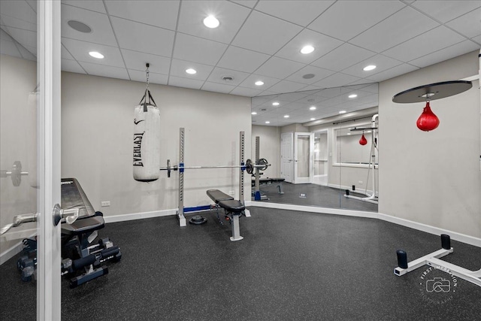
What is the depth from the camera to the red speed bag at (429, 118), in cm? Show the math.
Edge pixels: (429, 102), (416, 126)
Real size parallel to the image plane ≈ 32.9 cm
Size in pixels = √((429 - 416)² + (126 - 102)²) = 27 px
Focal length ≈ 200 px
Distance from the camera = focal length × real size / size in pixels = 200 × 32.9 / 27 = 243.7 cm
